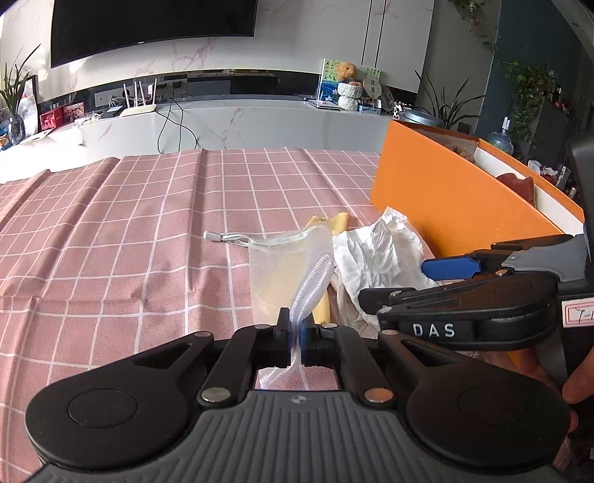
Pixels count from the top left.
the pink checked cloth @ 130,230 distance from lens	26.5cm
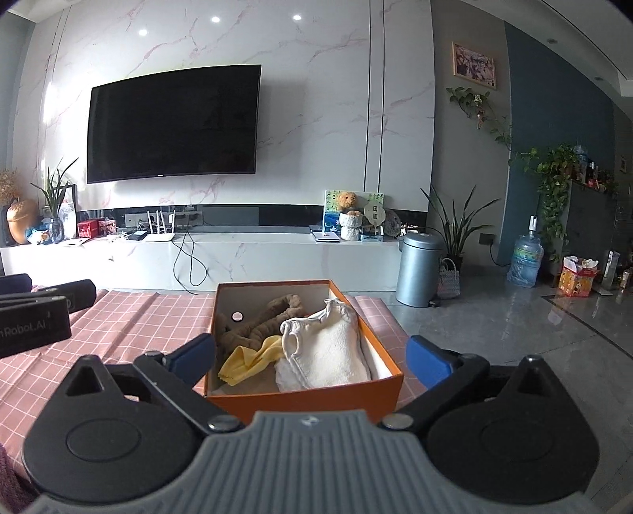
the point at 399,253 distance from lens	176.5cm
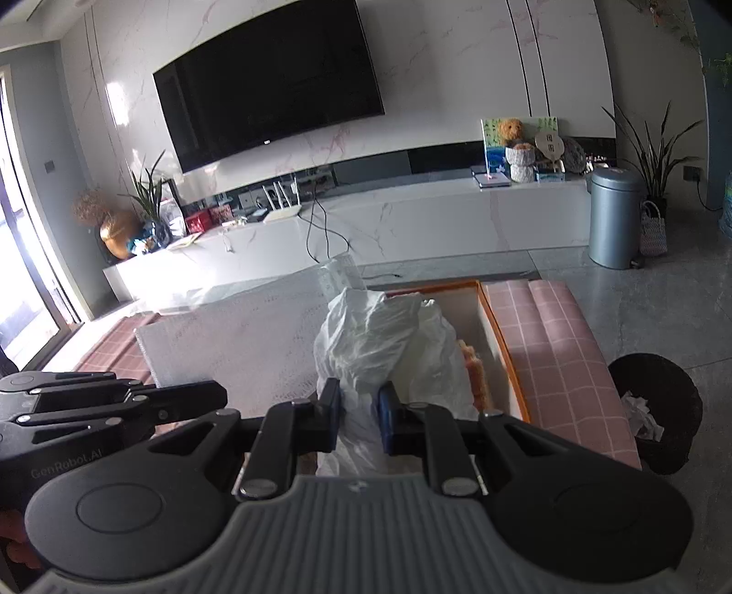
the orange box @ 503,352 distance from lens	28.5cm
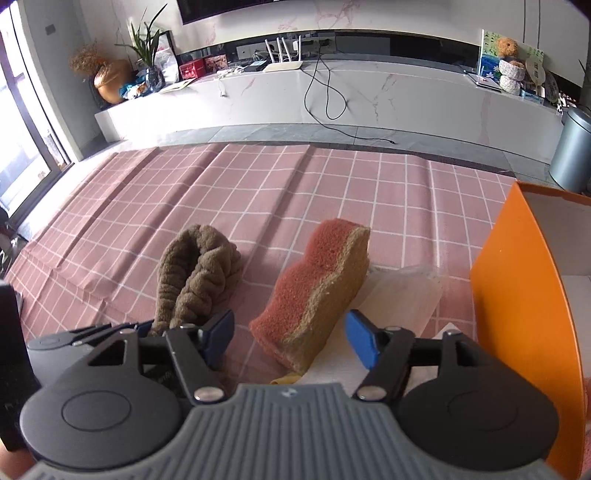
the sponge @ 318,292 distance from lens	17.1cm
